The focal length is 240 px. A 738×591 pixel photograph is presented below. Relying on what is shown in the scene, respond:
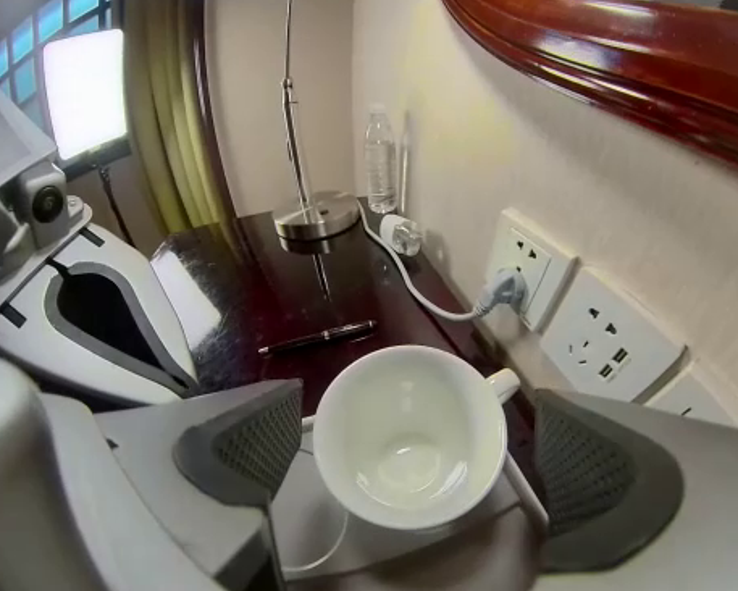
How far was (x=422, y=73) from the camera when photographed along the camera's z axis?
28.8cm

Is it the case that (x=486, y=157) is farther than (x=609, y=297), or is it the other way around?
(x=486, y=157)

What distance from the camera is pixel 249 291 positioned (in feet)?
1.18

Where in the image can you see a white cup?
(412, 454)

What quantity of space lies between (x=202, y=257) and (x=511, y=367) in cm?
54.5

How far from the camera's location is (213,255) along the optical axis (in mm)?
444

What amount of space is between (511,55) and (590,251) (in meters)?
0.16

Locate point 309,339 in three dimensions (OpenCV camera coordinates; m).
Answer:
(-0.068, 0.051, 0.280)

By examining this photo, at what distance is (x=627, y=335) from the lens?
0.10 metres

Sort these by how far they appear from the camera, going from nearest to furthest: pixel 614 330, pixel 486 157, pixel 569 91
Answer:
1. pixel 569 91
2. pixel 614 330
3. pixel 486 157

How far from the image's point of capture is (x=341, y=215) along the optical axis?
0.46 meters

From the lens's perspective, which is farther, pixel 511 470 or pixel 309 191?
pixel 309 191

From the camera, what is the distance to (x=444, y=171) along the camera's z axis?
29.9 cm

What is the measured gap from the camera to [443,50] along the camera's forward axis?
0.22 metres

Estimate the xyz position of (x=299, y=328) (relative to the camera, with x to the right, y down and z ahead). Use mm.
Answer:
(-85, 41, 300)

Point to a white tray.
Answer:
(364, 543)

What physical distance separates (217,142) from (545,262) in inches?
47.54

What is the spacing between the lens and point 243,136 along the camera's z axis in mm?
860

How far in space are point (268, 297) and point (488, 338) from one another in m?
0.30
